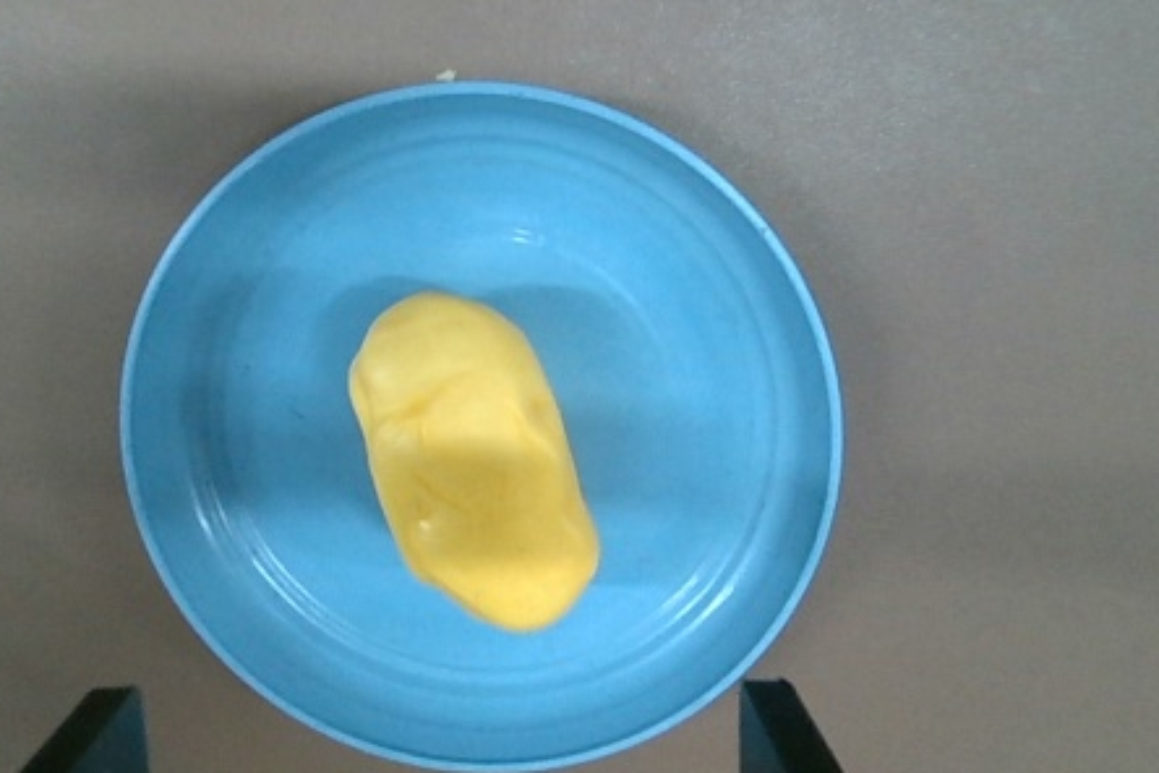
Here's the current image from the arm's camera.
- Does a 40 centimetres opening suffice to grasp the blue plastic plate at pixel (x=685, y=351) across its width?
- Yes
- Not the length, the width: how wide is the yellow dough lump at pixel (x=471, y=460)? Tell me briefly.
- The yellow dough lump at pixel (x=471, y=460) measures 4.9 centimetres across.
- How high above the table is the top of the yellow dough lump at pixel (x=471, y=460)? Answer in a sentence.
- The top of the yellow dough lump at pixel (x=471, y=460) is 5.7 centimetres above the table.
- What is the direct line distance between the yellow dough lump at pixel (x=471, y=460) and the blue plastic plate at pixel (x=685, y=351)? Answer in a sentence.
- The yellow dough lump at pixel (x=471, y=460) and the blue plastic plate at pixel (x=685, y=351) are 7.6 centimetres apart.
